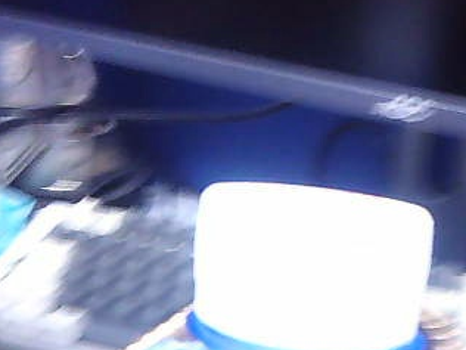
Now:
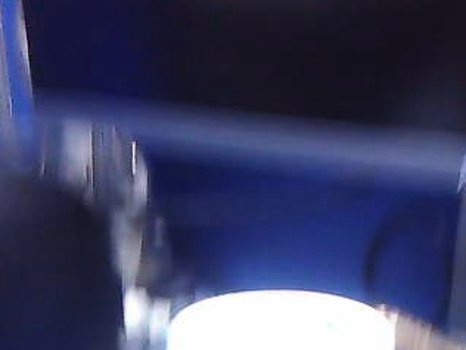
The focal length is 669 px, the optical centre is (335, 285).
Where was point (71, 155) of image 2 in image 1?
[14, 55]
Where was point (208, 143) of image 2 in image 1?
[145, 61]
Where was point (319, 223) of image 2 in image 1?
[271, 128]
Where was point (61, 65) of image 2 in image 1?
out of view
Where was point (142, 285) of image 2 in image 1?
[96, 187]
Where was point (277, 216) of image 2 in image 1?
[230, 118]
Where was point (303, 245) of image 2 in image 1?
[256, 149]
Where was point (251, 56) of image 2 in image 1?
out of view
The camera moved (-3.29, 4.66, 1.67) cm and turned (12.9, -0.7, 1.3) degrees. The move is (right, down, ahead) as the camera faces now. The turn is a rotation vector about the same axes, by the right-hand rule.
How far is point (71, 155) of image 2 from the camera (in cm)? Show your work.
Same point in image 1: (14, 55)
Lens distortion: small
With the camera's turn undone = (14, 55) rotated by (-12.9, 0.7, -1.3) degrees = (36, 221)
Shift in y = 221 - 155 = 66 px
Pixels from centre = 221 - 285 = -64 px
Depth = (focal length × move down - pixels from centre × move ahead) / shift = (669 × 4.66 - (-64) × 1.67) / 66 = (3117.54 - (-106.88)) / 66 = 3224.42 / 66 = 48.9 cm
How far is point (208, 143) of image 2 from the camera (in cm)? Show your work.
Same point in image 1: (145, 61)
Lens distortion: small
With the camera's turn undone = (145, 61) rotated by (-12.9, 0.7, -1.3) degrees = (159, 224)
Shift in y = 224 - 143 = 81 px
Pixels from centre = 224 - 285 = -61 px
Depth = (focal length × move down - pixels from centre × move ahead) / shift = (669 × 4.66 - (-61) × 1.67) / 81 = (3117.54 - (-101.87)) / 81 = 3219.41 / 81 = 39.7 cm
